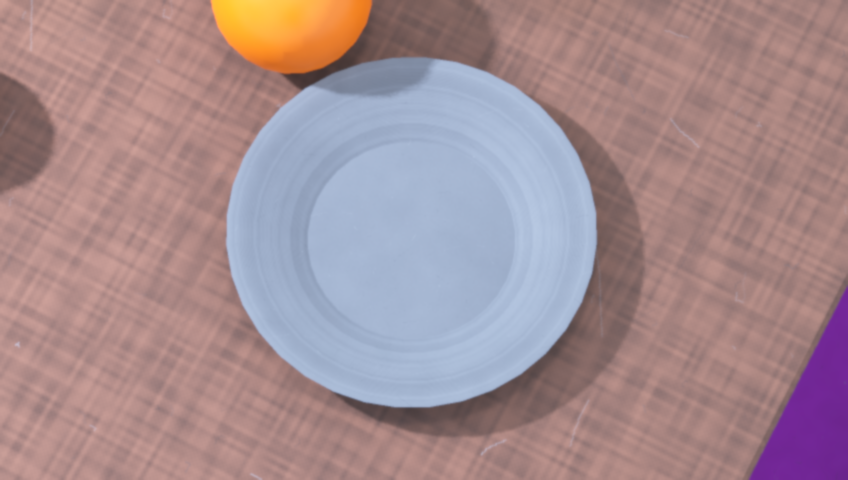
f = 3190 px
distance from the plate at <411, 232> to pixel <691, 462> is roughly 17 centimeters
Measured from the camera, the plate at <411, 232> is 151 centimeters away.
The distance between the lens and pixel <691, 462> is 148 centimeters.
The picture puts pixel <549, 340> at a depth of 148 centimeters.
